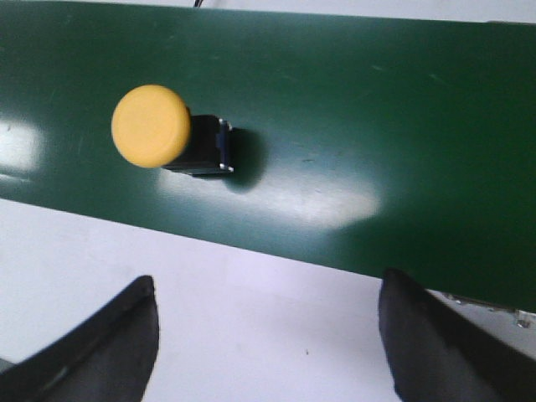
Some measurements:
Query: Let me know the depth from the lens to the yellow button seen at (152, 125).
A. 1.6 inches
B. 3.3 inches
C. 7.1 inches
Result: C. 7.1 inches
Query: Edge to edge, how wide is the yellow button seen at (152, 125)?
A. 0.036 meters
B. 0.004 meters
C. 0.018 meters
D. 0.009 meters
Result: A. 0.036 meters
